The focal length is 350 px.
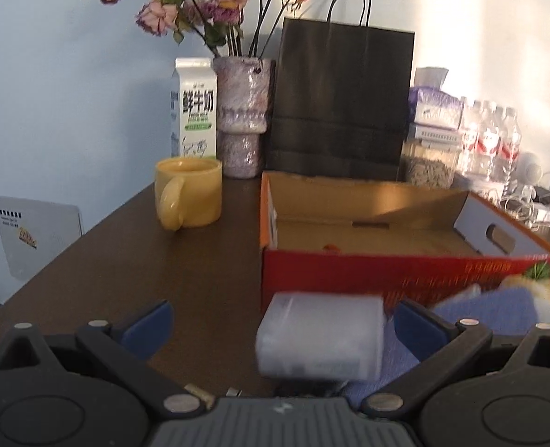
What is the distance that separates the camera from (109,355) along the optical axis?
0.244ft

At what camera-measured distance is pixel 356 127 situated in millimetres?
627

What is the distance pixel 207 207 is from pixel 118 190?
0.513m

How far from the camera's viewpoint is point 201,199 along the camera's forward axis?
1.486 feet

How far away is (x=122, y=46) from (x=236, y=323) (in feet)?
2.472

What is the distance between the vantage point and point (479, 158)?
0.676 m

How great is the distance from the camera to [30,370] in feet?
0.193

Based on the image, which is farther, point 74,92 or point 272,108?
point 74,92

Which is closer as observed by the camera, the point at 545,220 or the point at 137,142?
the point at 545,220

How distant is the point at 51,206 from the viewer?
0.897 meters

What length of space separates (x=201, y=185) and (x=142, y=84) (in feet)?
1.547

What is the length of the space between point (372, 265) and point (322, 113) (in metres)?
0.435

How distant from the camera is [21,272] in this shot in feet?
3.350

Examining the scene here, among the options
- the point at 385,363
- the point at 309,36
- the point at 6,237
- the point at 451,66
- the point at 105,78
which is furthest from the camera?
the point at 6,237

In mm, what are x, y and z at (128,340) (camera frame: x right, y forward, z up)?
(-45, 96, -36)

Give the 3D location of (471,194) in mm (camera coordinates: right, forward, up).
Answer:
(307, 478, 44)

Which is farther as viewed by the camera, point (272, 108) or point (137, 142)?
point (137, 142)

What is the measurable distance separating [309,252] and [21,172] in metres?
1.056

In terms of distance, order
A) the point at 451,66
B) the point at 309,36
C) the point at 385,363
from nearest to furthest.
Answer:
the point at 385,363, the point at 309,36, the point at 451,66

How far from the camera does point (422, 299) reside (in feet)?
0.942

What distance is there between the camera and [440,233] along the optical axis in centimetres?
49.7

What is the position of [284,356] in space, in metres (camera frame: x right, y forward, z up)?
(0.006, 0.214, -0.086)

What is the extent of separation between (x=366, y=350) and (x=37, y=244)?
113.1cm
